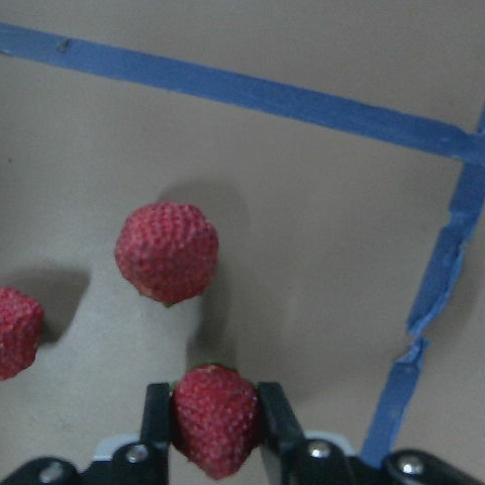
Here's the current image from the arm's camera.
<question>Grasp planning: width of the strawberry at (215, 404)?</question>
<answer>Around 29 mm, I'd say.</answer>
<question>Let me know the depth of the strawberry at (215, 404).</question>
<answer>That's 139 mm.</answer>
